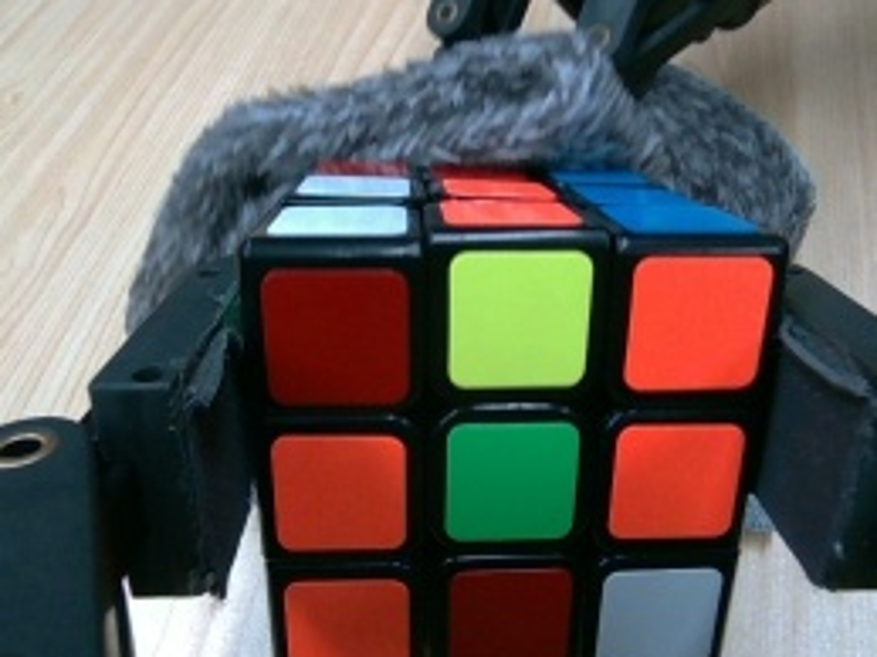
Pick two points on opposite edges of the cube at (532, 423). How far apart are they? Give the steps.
Physical size ≈ 5.6 cm
Endpoints: (259, 423), (760, 423)
Size in the image = 760 - 259 = 501 px
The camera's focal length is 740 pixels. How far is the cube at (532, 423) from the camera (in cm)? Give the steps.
Depth = focal length × physical size / size in the image = 740 × 5.6 / 501 = 8.3 cm
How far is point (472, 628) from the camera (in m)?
0.088
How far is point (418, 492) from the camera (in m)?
0.083
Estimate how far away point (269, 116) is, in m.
0.126
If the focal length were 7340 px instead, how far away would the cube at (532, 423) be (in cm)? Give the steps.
Depth = focal length × physical size / size in the image = 7340 × 5.6 / 501 = 82.0 cm
